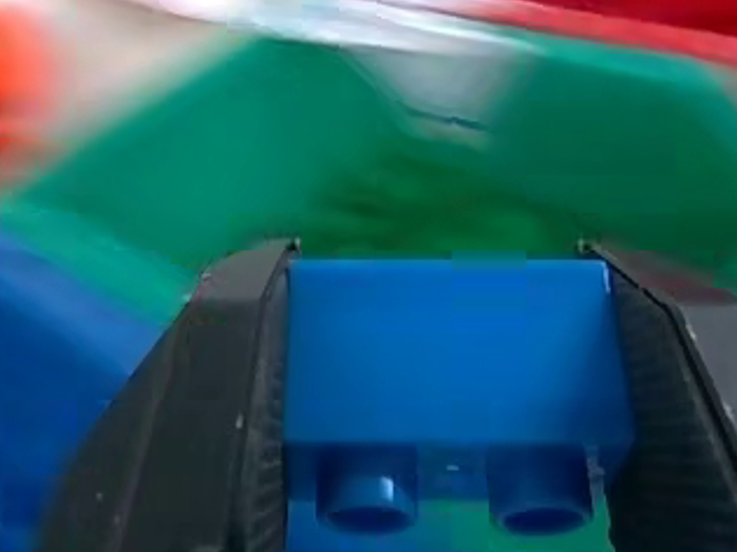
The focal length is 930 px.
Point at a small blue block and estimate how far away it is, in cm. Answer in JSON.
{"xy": [448, 377], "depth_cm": 8.6}
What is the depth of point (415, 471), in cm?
8.6
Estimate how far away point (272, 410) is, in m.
0.078
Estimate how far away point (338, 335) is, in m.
0.088
